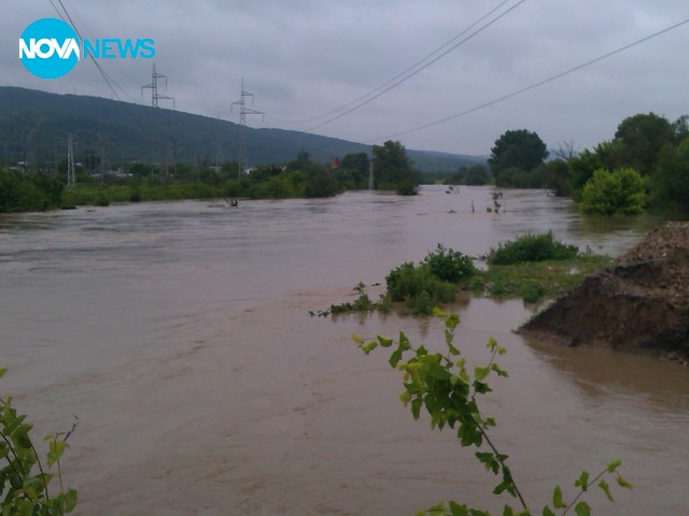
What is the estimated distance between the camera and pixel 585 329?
970 cm

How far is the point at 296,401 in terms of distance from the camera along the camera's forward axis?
7980mm

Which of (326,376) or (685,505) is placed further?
(326,376)

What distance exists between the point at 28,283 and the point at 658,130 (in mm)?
42456

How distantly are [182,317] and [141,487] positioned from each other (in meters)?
6.87

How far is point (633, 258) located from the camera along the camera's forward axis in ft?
34.4

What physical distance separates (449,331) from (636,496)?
3.21 metres

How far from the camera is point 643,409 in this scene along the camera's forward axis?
7543 millimetres

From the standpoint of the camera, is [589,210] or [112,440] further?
[589,210]

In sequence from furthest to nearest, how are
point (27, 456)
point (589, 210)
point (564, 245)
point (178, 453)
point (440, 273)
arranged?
point (589, 210)
point (564, 245)
point (440, 273)
point (178, 453)
point (27, 456)

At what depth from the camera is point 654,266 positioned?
9.69 meters

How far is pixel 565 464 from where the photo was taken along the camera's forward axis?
6.14m

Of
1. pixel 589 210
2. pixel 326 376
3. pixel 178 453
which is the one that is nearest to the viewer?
pixel 178 453

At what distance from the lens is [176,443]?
678 cm

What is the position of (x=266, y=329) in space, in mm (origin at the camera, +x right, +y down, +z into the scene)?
(-1178, 1080, 11625)

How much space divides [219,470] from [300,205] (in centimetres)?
4914

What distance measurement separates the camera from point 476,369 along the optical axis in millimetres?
3051

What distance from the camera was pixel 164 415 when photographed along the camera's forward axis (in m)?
7.55

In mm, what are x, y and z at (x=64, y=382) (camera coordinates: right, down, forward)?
(-3242, 1438, 8906)

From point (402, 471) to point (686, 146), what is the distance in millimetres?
26123

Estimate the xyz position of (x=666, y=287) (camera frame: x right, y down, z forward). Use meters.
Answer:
(3.88, 0.36, 9.27)

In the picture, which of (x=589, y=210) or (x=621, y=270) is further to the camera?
(x=589, y=210)

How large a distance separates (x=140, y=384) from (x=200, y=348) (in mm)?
1789
